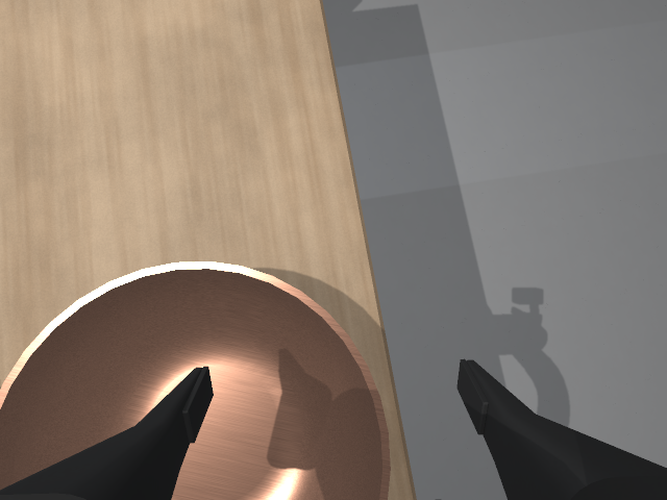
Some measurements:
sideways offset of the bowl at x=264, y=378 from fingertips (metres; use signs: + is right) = -0.032
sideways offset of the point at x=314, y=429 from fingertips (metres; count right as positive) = -0.009
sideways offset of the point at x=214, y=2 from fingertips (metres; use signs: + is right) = -0.065
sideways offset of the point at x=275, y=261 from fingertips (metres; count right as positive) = -0.028
